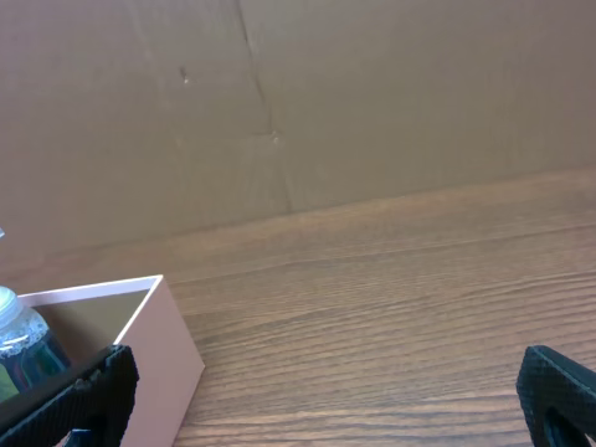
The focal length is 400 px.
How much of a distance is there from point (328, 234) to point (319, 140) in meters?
0.136

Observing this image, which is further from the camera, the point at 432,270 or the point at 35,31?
the point at 35,31

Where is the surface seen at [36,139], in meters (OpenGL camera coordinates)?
(-0.389, 0.125, -0.620)

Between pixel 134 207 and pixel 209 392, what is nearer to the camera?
pixel 209 392

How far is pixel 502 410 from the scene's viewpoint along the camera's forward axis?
0.269 meters

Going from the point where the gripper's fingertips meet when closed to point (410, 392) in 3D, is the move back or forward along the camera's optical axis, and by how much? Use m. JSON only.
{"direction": "forward", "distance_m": 0.205}

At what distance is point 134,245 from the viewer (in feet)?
2.217

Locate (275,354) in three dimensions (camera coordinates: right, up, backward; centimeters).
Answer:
(-2.1, -12.0, -37.2)

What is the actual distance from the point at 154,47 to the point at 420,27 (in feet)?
1.143

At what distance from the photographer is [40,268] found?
0.680 meters

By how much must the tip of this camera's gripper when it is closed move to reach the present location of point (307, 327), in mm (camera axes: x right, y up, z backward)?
(4, -67, -302)

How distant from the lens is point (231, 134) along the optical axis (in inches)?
23.17

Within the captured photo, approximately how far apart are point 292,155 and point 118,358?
1.706 feet

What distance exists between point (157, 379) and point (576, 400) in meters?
0.289

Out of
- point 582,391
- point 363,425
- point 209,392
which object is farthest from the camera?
point 209,392

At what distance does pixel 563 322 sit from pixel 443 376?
0.378ft

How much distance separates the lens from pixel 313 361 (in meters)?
0.352

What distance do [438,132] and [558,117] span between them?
0.163 metres

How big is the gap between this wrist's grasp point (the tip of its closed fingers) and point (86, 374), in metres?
0.049

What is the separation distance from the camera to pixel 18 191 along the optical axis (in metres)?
0.664

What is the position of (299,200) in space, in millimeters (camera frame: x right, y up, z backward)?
(4, 36, -626)

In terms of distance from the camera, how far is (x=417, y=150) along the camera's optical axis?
1.877ft

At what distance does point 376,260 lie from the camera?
0.470 metres

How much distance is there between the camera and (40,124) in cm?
60.8

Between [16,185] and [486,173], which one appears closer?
[486,173]

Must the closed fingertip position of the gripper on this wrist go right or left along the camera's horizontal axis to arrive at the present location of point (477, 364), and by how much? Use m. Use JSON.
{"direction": "right", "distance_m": 0.135}

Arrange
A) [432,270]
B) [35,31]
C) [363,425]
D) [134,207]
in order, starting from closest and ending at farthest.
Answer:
1. [363,425]
2. [432,270]
3. [35,31]
4. [134,207]
